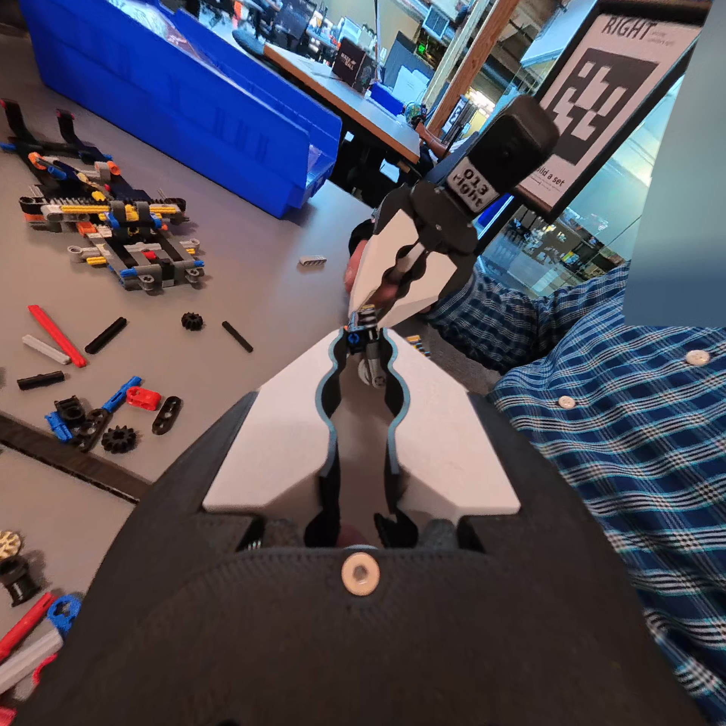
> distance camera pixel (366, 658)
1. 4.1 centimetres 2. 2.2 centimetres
1.
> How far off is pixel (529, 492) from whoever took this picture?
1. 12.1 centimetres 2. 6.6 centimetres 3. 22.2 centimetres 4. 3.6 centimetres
2.
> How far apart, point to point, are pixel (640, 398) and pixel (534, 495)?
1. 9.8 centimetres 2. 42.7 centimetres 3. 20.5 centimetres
3.
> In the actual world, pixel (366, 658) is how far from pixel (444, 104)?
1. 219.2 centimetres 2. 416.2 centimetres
2.
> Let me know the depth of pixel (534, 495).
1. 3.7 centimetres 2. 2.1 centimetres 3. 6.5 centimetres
3.
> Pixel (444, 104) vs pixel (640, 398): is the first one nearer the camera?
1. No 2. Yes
1.
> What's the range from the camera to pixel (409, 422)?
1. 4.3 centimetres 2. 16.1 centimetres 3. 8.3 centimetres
3.
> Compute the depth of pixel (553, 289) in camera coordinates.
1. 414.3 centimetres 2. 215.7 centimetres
1.
